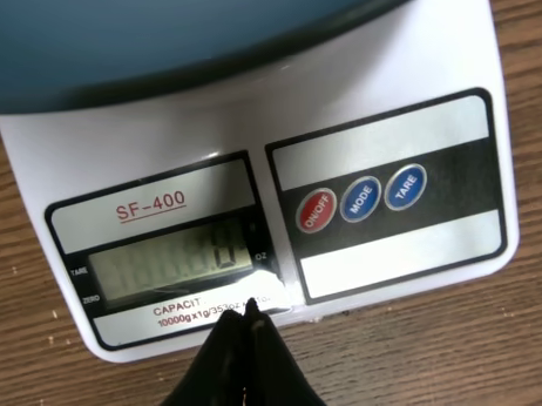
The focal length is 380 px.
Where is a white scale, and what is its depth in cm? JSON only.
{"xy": [299, 187], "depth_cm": 11.9}
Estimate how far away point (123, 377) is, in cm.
15.0
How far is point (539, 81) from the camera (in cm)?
13.1
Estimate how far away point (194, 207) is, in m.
0.121
